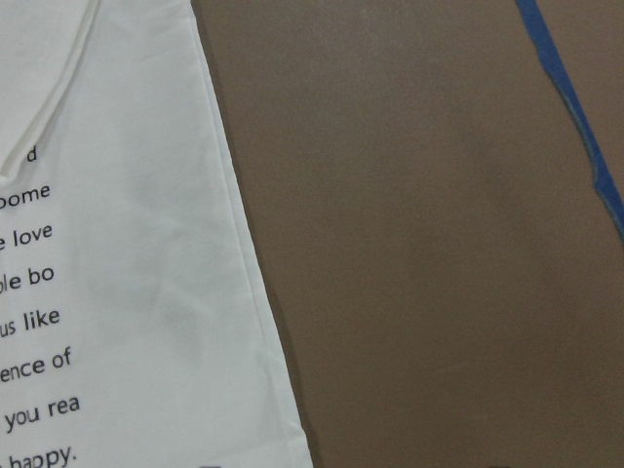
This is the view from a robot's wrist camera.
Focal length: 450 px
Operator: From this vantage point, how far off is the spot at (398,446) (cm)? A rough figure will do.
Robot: 20 cm or so.
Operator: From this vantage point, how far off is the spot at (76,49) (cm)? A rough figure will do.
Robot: 25 cm or so.
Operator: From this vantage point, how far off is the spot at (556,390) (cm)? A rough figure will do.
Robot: 20 cm or so.
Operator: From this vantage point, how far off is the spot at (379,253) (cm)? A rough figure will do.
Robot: 22 cm or so.
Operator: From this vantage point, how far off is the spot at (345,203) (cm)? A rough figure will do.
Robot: 22 cm or so.
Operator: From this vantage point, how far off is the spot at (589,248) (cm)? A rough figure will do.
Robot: 21 cm or so.
